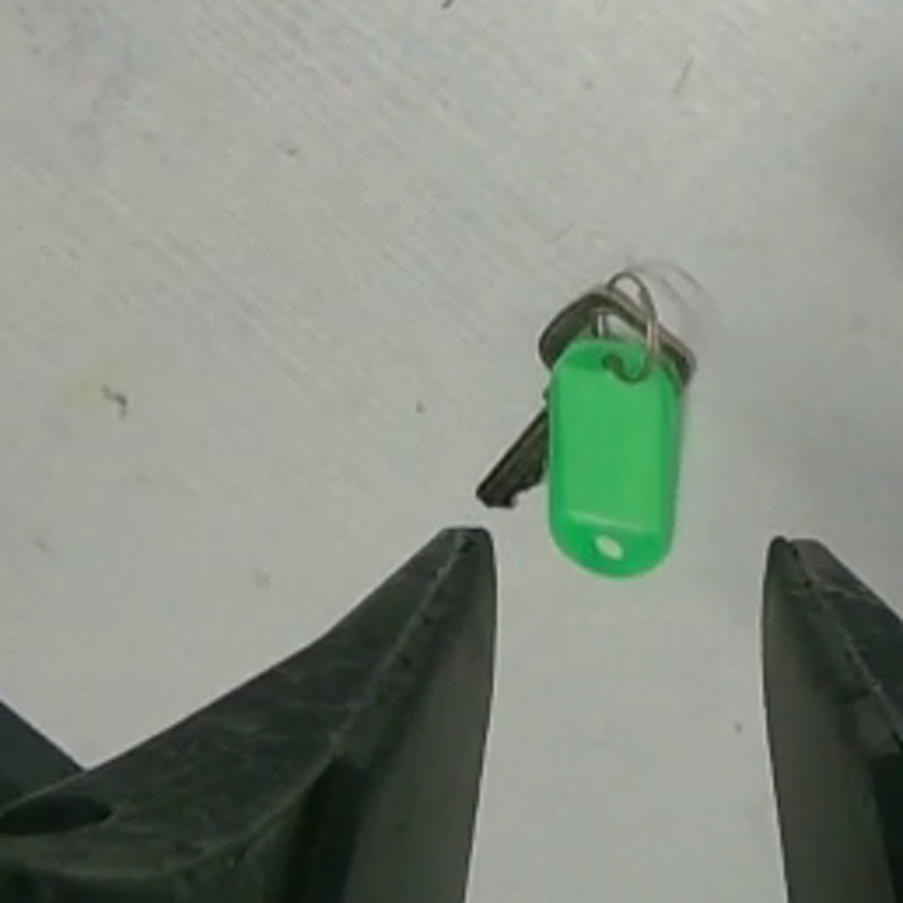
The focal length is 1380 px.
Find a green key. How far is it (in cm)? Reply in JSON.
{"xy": [610, 400], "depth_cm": 23.0}
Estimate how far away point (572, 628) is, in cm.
26.2
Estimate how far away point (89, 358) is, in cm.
27.2
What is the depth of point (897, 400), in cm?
21.8
